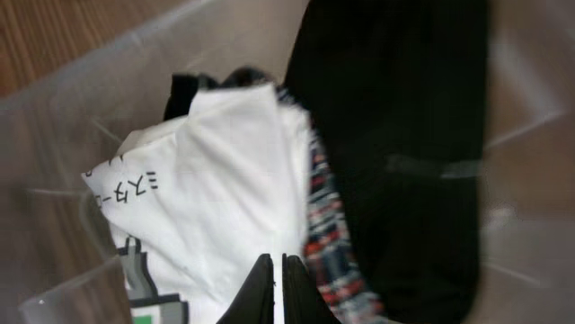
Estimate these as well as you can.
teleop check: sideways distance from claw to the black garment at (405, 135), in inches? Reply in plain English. The horizontal offset in the image from the tool tip to the black garment at (405, 135) is 3.6 inches right.
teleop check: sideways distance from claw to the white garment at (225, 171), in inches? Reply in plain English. The horizontal offset in the image from the tool tip to the white garment at (225, 171) is 1.4 inches left.
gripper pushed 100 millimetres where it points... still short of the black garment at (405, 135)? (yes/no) Yes
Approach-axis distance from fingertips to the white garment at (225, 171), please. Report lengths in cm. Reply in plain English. Looking down the gripper's axis, the fingertips are behind the white garment at (225, 171) by 8.1 centimetres.
